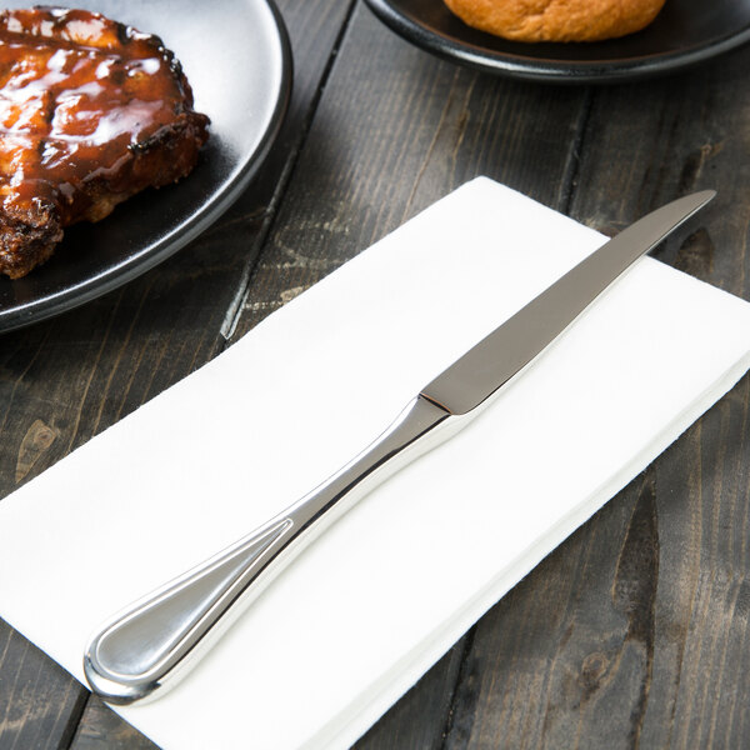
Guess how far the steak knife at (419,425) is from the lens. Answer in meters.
0.407 m
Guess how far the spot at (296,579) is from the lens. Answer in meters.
0.382 m
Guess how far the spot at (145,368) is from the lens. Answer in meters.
0.467 m
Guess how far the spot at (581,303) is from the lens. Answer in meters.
0.446 m
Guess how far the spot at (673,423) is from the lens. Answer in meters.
0.422 m
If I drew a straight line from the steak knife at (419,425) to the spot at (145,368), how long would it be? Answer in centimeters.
10.5 cm
